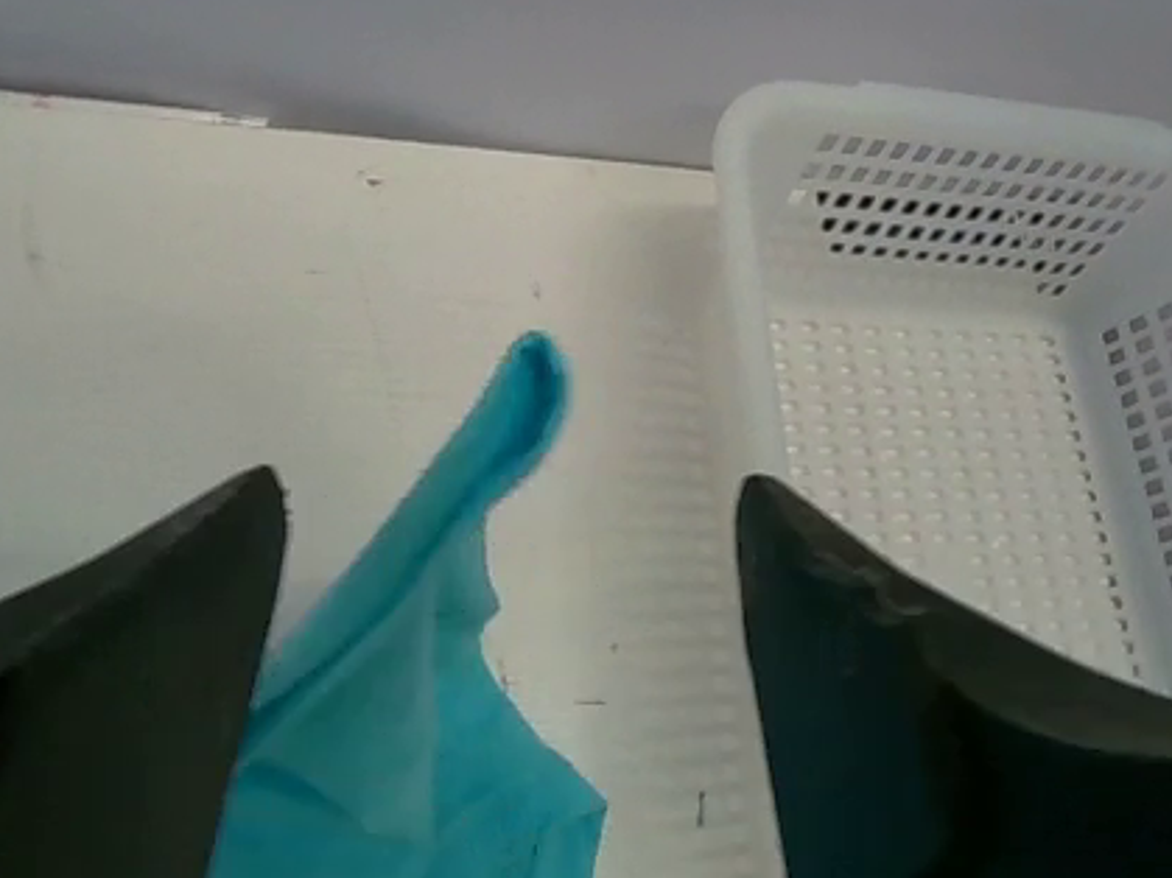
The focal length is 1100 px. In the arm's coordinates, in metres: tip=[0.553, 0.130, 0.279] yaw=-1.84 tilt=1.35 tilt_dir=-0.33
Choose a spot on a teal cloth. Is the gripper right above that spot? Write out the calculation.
Teal cloth: pixel (404, 845)
Where the gripper would land: (356, 745)
Error right in the image ≈ 0.016 m
Error up in the image ≈ -0.033 m
Image right, in the arm's axes = (cos(yaw), sin(yaw)) = (cos(-1.84), sin(-1.84)) = (-0.266, -0.964)
Image up, in the arm's axes = (-sin(yaw), cos(yaw)) = (0.964, -0.266)
Move = error right × image right + error up × image up = 0.016 × (-0.266, -0.964) + (-0.033) × (0.964, -0.266) = (-0.036, -0.007) m
Target = tip + move = (0.553, 0.130) + (-0.036, -0.007) = (0.517, 0.123) m
Length of the move = √((-0.036)² + (-0.007)²) = 0.037 m
Lined up (within 0.02 m)? 0.037 ≥ 0.02, so no
